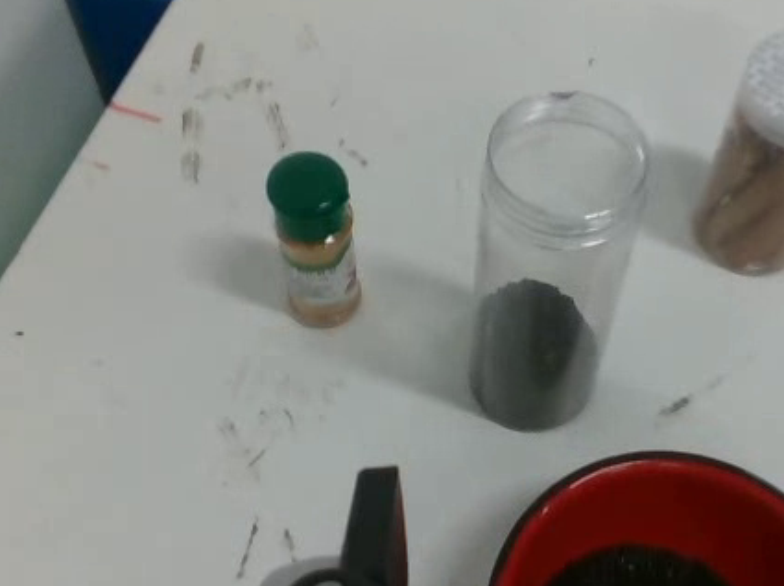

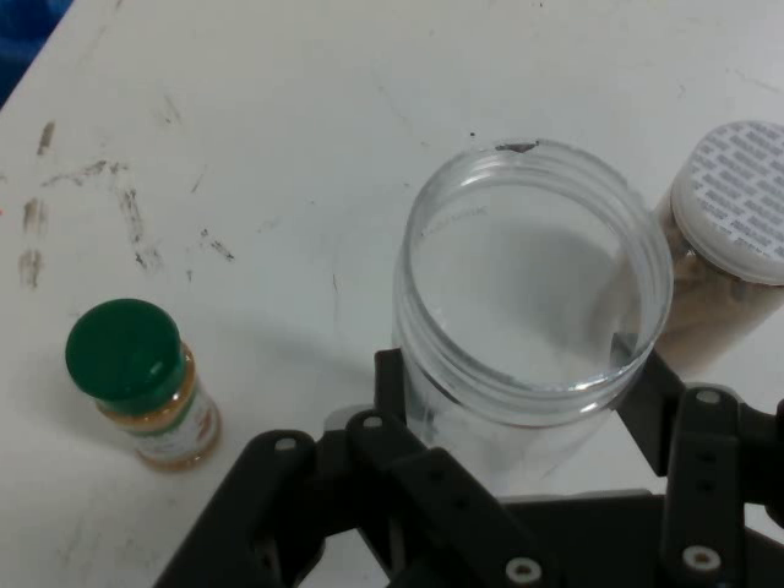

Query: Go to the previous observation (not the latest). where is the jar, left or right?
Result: right
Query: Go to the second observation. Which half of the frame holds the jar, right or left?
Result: left
